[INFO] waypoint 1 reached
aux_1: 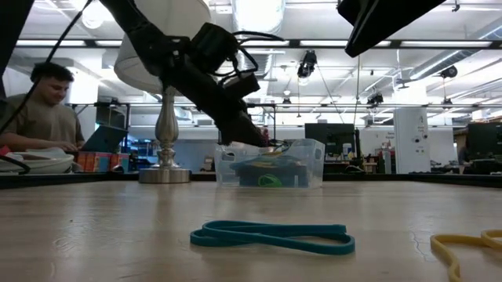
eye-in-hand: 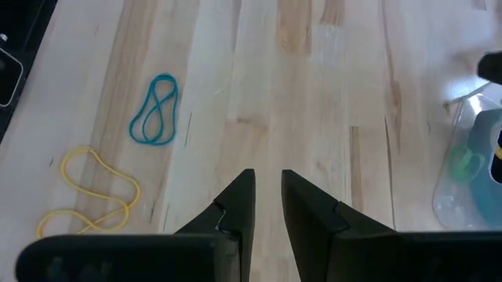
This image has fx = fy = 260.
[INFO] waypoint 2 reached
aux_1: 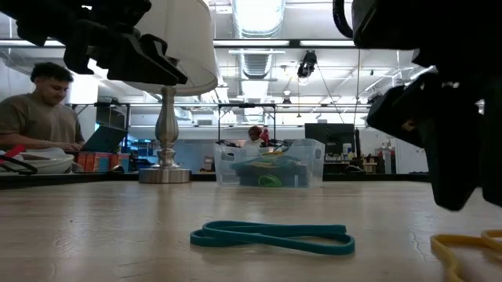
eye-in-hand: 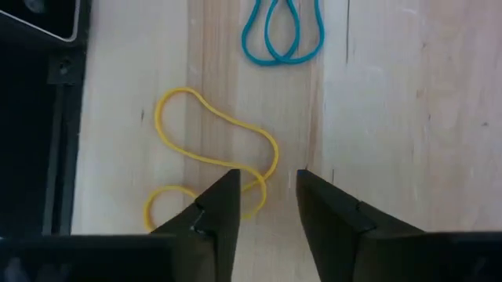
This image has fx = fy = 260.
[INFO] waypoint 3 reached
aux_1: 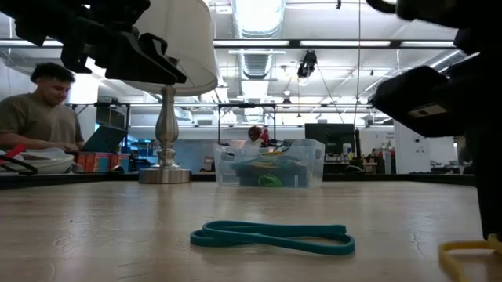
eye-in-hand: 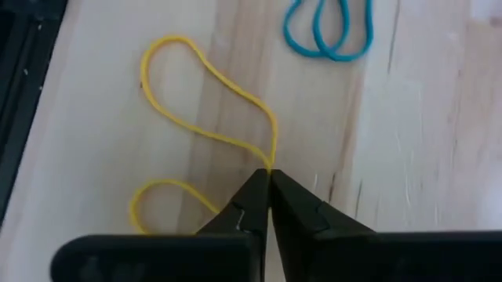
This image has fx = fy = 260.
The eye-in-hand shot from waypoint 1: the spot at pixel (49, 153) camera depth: 218 mm
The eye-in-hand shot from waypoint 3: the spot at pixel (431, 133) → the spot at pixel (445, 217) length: 36 mm
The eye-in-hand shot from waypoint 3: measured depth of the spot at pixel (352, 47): 111 mm
